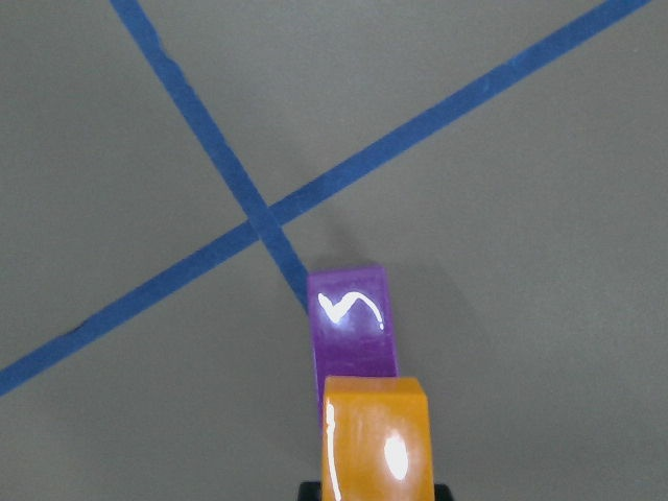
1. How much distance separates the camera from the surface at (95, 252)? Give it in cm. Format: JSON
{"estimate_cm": 21.0}
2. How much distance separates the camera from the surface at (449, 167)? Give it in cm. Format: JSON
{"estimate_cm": 20.3}
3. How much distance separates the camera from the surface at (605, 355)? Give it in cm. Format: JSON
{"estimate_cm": 20.5}
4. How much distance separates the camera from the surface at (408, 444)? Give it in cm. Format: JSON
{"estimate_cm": 14.0}
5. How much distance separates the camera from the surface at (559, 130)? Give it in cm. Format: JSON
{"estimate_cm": 20.1}
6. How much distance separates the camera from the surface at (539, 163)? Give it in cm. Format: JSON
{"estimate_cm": 20.2}
